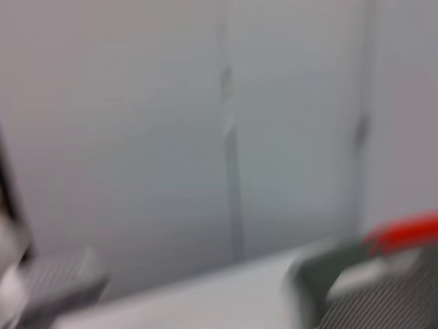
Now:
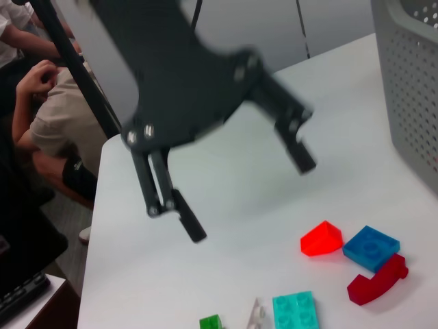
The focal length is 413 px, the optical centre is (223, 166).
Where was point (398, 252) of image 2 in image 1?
out of view
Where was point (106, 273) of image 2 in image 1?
out of view
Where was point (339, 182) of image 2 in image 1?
out of view
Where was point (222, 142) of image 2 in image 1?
out of view
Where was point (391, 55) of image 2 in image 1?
out of view
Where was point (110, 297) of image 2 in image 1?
out of view
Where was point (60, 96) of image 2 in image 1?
out of view
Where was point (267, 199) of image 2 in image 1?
out of view
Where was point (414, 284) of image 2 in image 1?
out of view
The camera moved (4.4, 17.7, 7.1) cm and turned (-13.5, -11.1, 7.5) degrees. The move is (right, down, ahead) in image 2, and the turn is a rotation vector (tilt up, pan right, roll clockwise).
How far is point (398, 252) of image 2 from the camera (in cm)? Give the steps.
Match in image 1: out of view, so can't triangulate
Depth by eye ~ 34.1 cm
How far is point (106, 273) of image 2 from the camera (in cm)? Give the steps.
Match in image 1: out of view, so can't triangulate
Depth by eye ~ 43.8 cm
